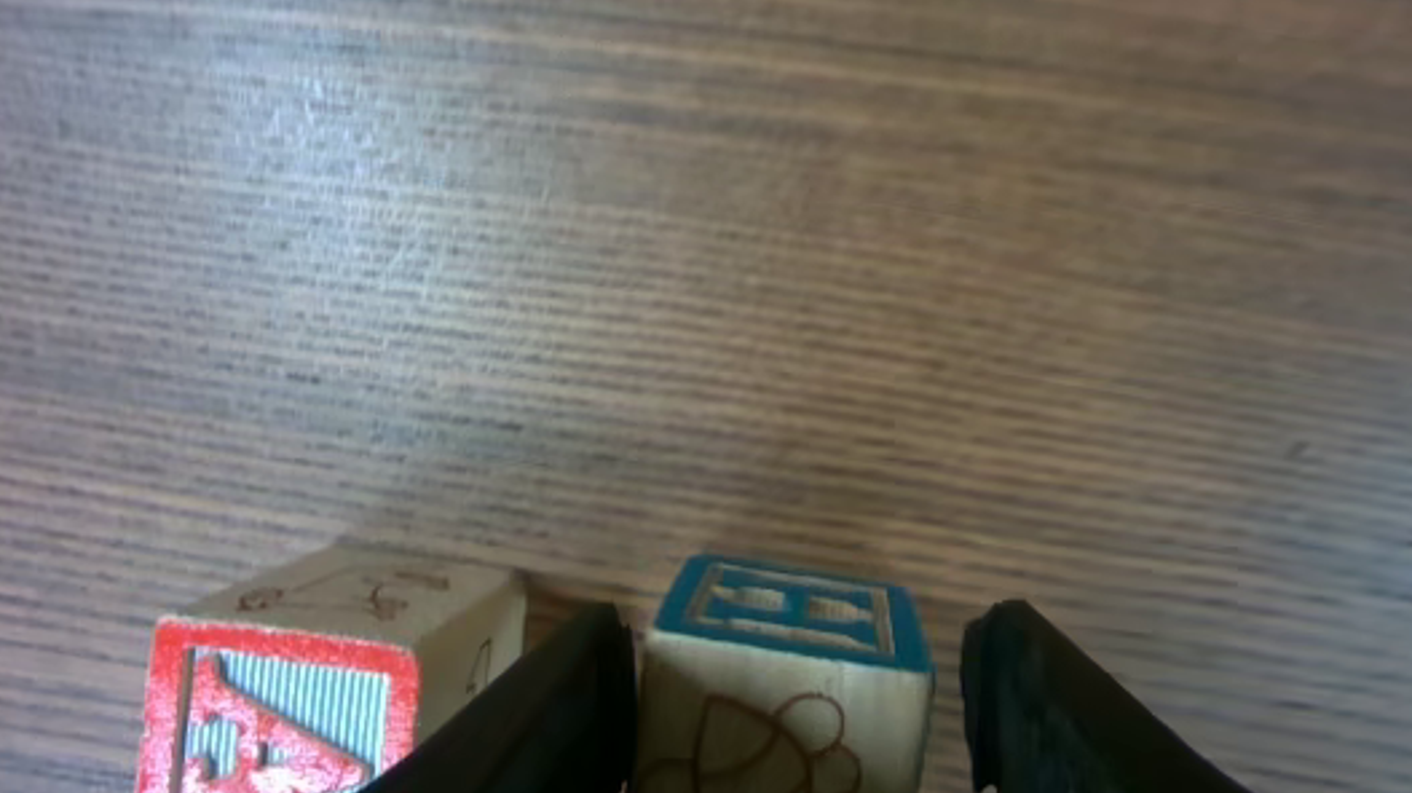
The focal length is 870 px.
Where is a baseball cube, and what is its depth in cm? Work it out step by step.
Pixel: (789, 671)
Endpoints: (642, 685), (928, 714)
Apparent size = sqrt((928 - 642)^2 + (714 - 685)^2) = 287 px
Real size ≈ 2.7 cm
Depth = focal length * real size / apparent size = 870 * 2.7 / 287 = 8.2 cm
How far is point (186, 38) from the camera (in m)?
0.123
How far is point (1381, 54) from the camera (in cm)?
11.5
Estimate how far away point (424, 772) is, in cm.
5.9
